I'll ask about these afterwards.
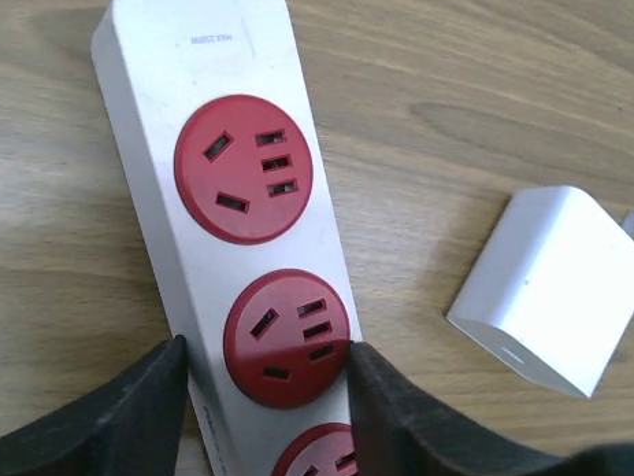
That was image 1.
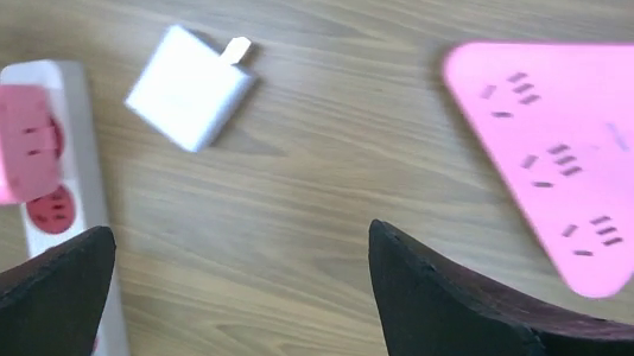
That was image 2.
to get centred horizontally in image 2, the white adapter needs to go right.
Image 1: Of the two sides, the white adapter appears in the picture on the right.
